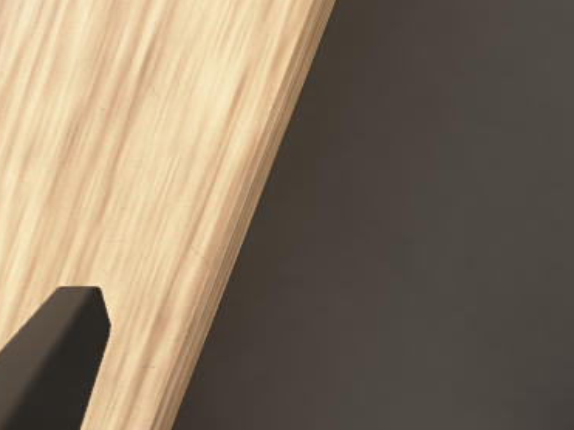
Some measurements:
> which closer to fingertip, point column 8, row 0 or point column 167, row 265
Point column 167, row 265.
